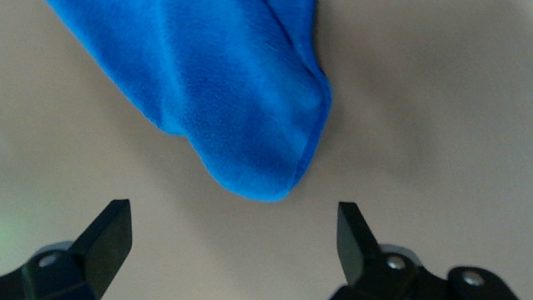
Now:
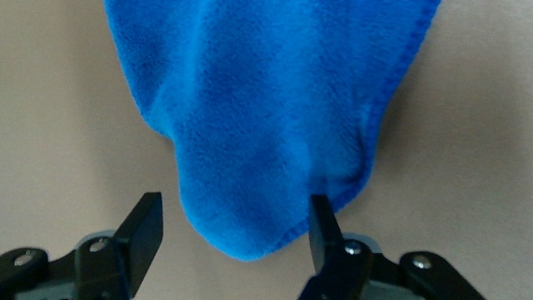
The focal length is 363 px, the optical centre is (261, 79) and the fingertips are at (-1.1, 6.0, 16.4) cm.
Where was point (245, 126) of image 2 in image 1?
[230, 100]
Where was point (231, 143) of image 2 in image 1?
[225, 116]
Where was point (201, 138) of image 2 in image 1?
[201, 122]
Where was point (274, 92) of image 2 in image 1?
[238, 65]
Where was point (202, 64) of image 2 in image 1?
[177, 69]
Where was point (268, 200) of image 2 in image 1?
[274, 147]
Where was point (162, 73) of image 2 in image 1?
[159, 90]
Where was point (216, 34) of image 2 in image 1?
[177, 44]
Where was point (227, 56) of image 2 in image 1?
[192, 56]
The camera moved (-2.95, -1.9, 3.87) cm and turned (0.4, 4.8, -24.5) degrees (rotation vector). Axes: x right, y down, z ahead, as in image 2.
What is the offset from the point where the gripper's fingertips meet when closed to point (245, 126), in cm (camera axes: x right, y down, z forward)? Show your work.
In image 1: (230, 100)
Lens distortion: small
Without the rotation = (230, 100) rotated by (-0.4, -4.8, 24.5) degrees = (193, 81)
Disparity in x = 193 − 245 = -52 px
Pixels from centre = 193 − 261 = -68 px
Depth = (focal length × move right − pixels from centre × move ahead) / disparity = (363 × (-2.95) − (-68) × 3.87) / (-52) = (-1070.85 − (-263.16)) / (-52) = -807.69 / (-52) = 15.5 cm
Right of the camera = (x − centre x) × depth / focal length = (245 − 261) × 15.5 / 363 = -0.7 cm
Down from the camera = (y − centre y) × depth / focal length = (126 − 79) × 15.5 / 363 = 2.0 cm
Offset = (right, down, depth) − fingertips = (-0.7, 2.0, 15.5) − (-1.1, 6.0, 16.4) = (0.4, -4.0, -0.9) cm
Is that point where the fingertips would close? no
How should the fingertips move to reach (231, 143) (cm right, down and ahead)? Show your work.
In image 1: (225, 116)
Lens distortion: small
Without the rotation = (225, 116) rotated by (-0.4, -4.8, 24.5) degrees = (182, 94)
Disparity in x = 182 − 231 = -49 px
Pixels from centre = 182 − 261 = -79 px
Depth = (focal length × move right − pixels from centre × move ahead) / disparity = (363 × (-2.95) − (-79) × 3.87) / (-49) = (-1070.85 − (-305.73)) / (-49) = -765.12 / (-49) = 15.6 cm
Right of the camera = (x − centre x) × depth / focal length = (231 − 261) × 15.6 / 363 = -1.3 cm
Down from the camera = (y − centre y) × depth / focal length = (143 − 79) × 15.6 / 363 = 2.8 cm
Offset = (right, down, depth) − fingertips = (-1.3, 2.8, 15.6) − (-1.1, 6.0, 16.4) = (-0.2, -3.2, -0.8) cm
Is that point where the fingertips would close? no
